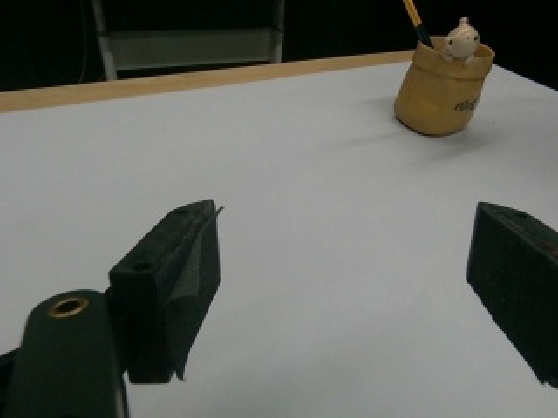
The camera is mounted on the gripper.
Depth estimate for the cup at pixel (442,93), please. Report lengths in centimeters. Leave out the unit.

34

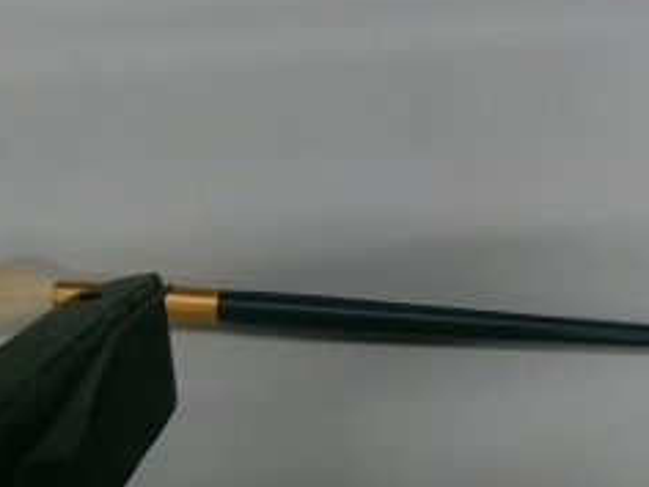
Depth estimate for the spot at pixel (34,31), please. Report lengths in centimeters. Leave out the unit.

16

